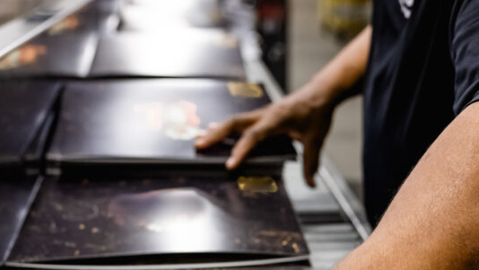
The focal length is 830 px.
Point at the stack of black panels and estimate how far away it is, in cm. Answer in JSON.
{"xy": [158, 222], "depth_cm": 127.3}
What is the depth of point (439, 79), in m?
1.275
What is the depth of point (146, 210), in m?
1.306
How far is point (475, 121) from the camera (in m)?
0.970
